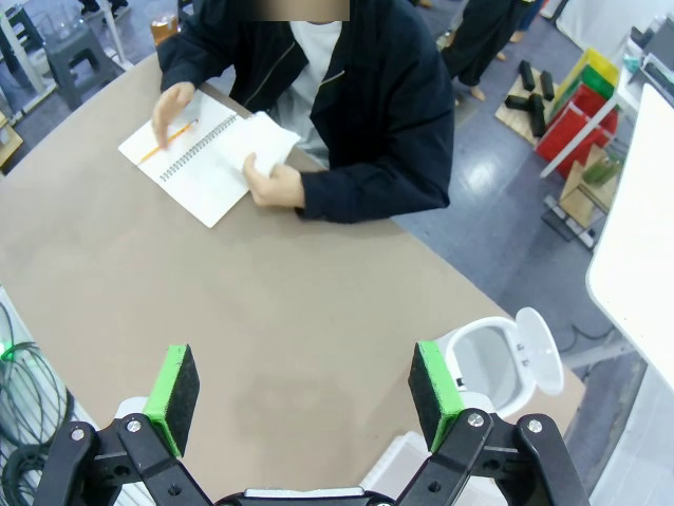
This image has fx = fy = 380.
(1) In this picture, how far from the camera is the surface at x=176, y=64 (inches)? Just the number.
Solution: 26.3
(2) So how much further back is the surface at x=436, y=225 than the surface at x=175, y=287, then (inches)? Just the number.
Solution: 44.7
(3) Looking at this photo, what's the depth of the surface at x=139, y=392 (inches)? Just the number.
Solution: 20.2
